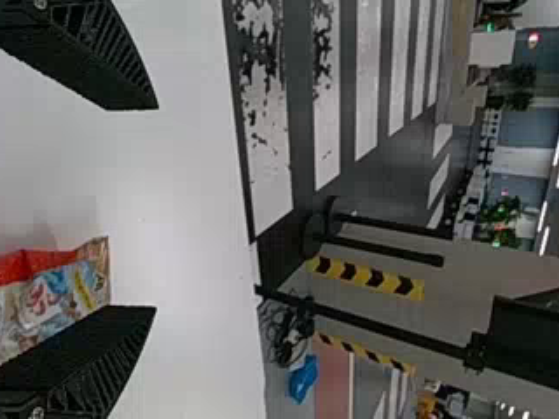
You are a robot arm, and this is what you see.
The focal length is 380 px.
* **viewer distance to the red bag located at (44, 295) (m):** 0.34
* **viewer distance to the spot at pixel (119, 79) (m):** 0.23
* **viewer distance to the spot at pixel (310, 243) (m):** 2.61
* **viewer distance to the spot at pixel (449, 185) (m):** 8.80
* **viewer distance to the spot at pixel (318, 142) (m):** 2.55
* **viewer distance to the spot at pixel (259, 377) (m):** 0.79
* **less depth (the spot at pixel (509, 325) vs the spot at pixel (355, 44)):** spot at pixel (509, 325)
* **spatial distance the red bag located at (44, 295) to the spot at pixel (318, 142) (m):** 2.32
